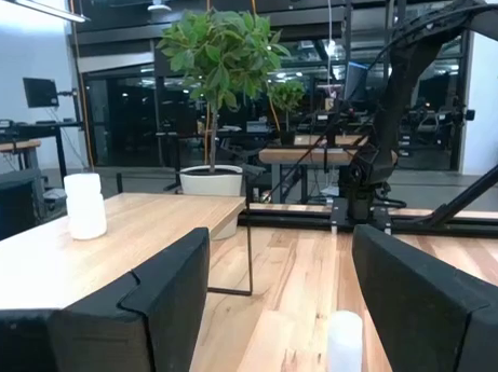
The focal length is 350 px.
How far does the hand have to reach forward to get level with the white bottle seen at column 85, row 208? Reply in plain English.
=> About 20.5cm along the axis.
How should I move, left or right, to get my gripper in line with the white bottle seen at column 85, row 208? Reply in plain English.
=> Left, as far as I can tell.
